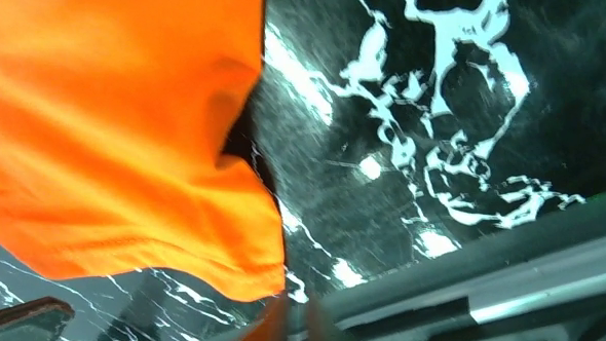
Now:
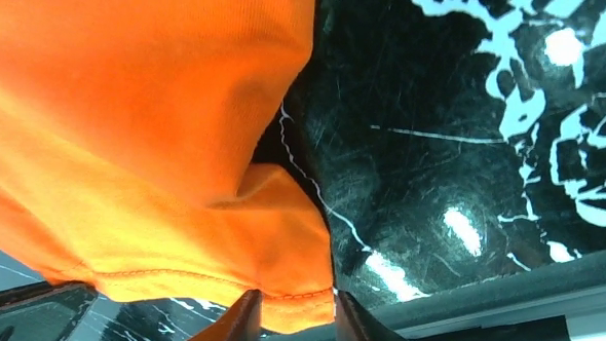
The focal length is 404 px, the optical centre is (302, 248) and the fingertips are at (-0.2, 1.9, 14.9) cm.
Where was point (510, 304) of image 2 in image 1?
[431, 290]
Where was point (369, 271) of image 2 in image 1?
[321, 263]
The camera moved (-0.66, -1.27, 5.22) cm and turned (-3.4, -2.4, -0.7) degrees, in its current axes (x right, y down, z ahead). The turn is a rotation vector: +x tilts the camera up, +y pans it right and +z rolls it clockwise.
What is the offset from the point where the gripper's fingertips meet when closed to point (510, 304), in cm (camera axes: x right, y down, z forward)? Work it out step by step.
Match in image 1: (431, 290)
Lens distortion: small
Corrected for the turn = (431, 290) rotated by (3.4, 2.4, 0.7) degrees = (449, 268)
Parallax in x = 449 - 510 = -61 px
Pixels from centre = 449 - 302 = 147 px
Depth = (focal length × move right - pixels from centre × move ahead) / parallax = (404 × (-0.66) - 147 × 5.22) / (-61) = (-266.64 - 767.34) / (-61) = -1033.98 / (-61) = 17.0 cm
Right of the camera = (x - centre x) × depth / focal length = (510 - 302) × 17.0 / 404 = 8.8 cm
Down from the camera = (y - centre y) × depth / focal length = (304 - 248) × 17.0 / 404 = 2.4 cm
From the fingertips = (right, down, depth) - fingertips = (8.8, 2.4, 17.0) - (-0.2, 1.9, 14.9) = (9.0, 0.5, 2.1) cm
Between the fingers? no
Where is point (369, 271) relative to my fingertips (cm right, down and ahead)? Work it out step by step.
Match in image 1: (321, 263)
Lens distortion: small
Corrected for the turn = (321, 263) rotated by (3.4, 2.4, 0.7) degrees = (338, 239)
Parallax in y = 239 - 271 = -32 px
Pixels from centre = 239 - 248 = -9 px
Depth = (focal length × move down - pixels from centre × move ahead) / parallax = (404 × (-1.27) - (-9) × 5.22) / (-32) = (-513.08 - (-46.98)) / (-32) = -466.1 / (-32) = 14.6 cm
Right of the camera = (x - centre x) × depth / focal length = (369 - 302) × 14.6 / 404 = 2.4 cm
Down from the camera = (y - centre y) × depth / focal length = (271 - 248) × 14.6 / 404 = 0.8 cm
From the fingertips = (right, down, depth) - fingertips = (2.4, 0.8, 14.6) - (-0.2, 1.9, 14.9) = (2.6, -1.1, -0.3) cm
Between the fingers? maybe
